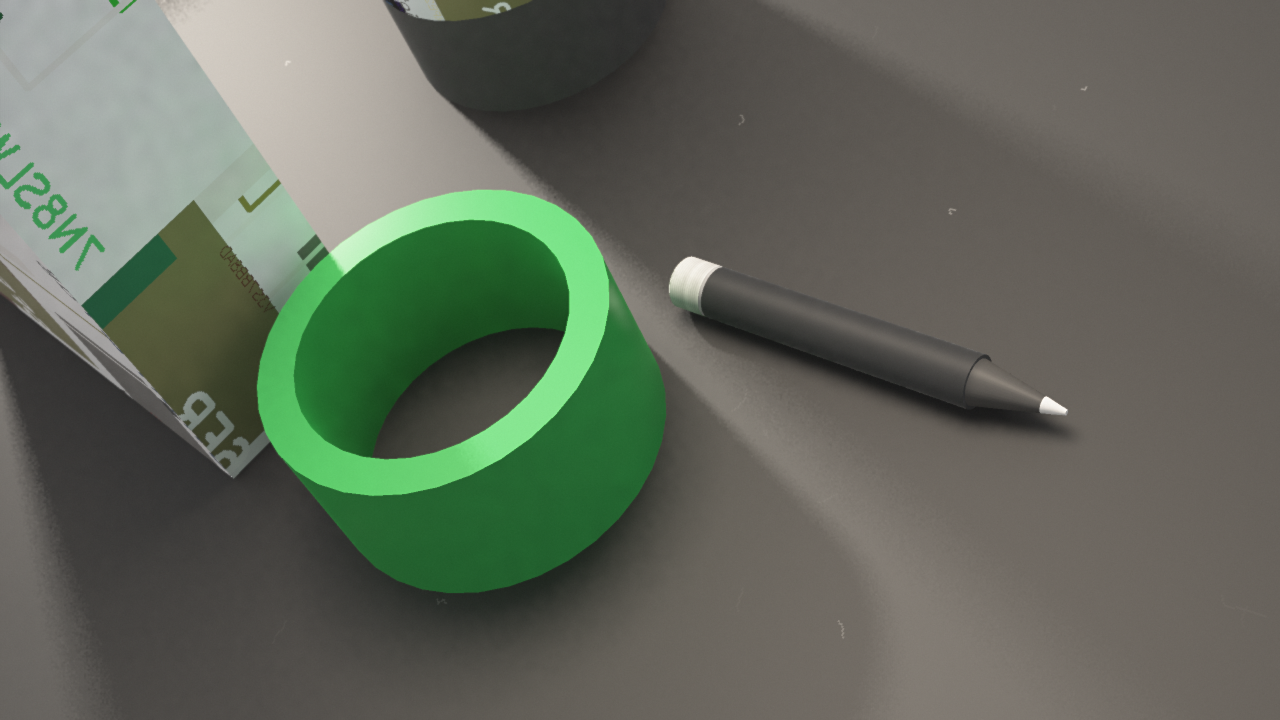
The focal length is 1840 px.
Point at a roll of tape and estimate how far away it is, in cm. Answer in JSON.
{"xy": [420, 315], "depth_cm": 51.6}
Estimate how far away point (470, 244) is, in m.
0.498
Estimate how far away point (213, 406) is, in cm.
50.9
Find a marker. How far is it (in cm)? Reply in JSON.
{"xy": [852, 339], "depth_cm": 46.9}
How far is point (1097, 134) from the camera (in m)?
0.503
